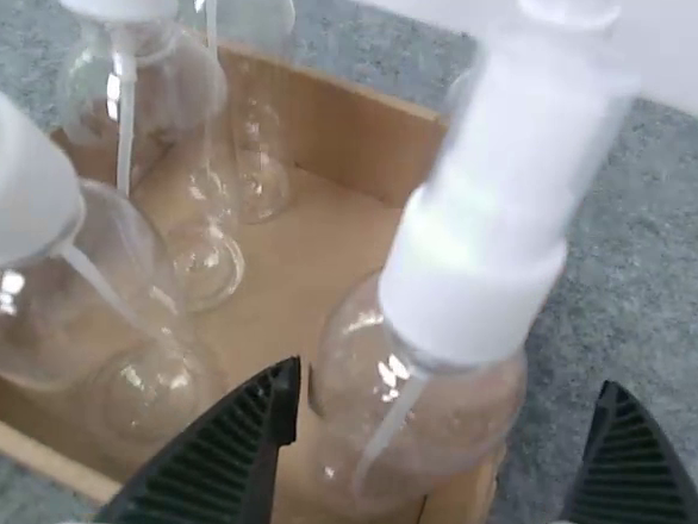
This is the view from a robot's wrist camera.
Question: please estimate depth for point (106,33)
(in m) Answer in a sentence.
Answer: Seen from the camera, point (106,33) lies at a depth of 0.118 meters.

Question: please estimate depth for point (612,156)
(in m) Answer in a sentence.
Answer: Seen from the camera, point (612,156) lies at a depth of 0.269 meters.

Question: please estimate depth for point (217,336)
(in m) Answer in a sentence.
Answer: Seen from the camera, point (217,336) lies at a depth of 0.200 meters.

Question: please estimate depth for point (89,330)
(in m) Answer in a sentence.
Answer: Seen from the camera, point (89,330) lies at a depth of 0.109 meters.

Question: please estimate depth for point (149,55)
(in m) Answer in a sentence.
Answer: Seen from the camera, point (149,55) lies at a depth of 0.125 meters.

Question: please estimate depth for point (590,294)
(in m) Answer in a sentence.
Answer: Seen from the camera, point (590,294) lies at a depth of 0.221 meters.

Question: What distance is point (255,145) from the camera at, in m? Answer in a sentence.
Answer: Point (255,145) appears at a camera distance of 0.221 meters.

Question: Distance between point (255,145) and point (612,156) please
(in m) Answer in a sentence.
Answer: The distance from point (255,145) to point (612,156) is 0.178 meters.

